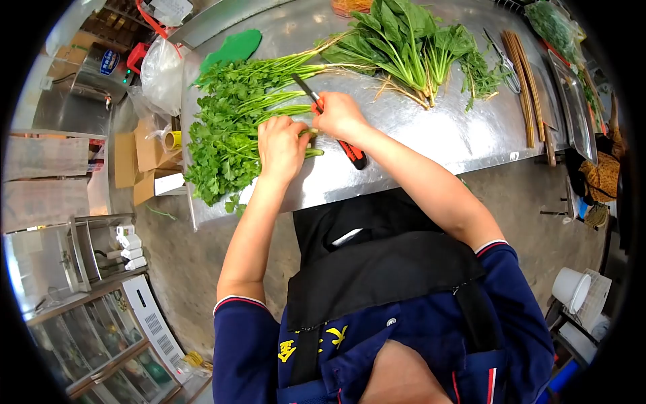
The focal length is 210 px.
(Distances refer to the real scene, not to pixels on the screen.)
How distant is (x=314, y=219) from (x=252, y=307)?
10.73 inches

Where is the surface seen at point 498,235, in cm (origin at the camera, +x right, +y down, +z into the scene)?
(22.5, 4.0, 18.2)

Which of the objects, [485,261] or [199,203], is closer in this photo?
[485,261]

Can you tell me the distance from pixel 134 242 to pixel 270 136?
210.6 cm

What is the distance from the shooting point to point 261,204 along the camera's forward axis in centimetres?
32.0

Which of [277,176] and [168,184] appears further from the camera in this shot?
[168,184]

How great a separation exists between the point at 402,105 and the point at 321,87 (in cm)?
17.2

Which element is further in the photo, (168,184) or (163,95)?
(168,184)

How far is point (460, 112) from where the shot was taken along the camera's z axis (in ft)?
1.102

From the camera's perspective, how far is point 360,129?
27.7 centimetres

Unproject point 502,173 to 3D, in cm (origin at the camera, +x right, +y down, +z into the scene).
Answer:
(115.5, -18.3, 90.0)

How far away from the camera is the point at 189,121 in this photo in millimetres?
469

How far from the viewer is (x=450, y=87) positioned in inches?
13.34

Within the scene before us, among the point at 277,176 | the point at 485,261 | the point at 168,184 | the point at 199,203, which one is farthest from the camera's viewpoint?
the point at 168,184

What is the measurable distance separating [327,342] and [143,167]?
149.5 centimetres

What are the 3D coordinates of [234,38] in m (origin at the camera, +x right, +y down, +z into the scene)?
(-0.230, -0.456, 0.401)

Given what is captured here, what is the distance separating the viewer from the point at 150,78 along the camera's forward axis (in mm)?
434

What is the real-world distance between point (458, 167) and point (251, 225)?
405 millimetres

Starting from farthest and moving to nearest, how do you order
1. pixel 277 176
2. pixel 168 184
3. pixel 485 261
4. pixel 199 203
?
pixel 168 184 > pixel 199 203 > pixel 277 176 > pixel 485 261

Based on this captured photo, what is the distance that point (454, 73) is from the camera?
0.333 m

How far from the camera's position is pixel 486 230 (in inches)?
7.55

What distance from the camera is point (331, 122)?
0.292 meters

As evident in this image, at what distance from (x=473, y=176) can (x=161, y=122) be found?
201.0cm
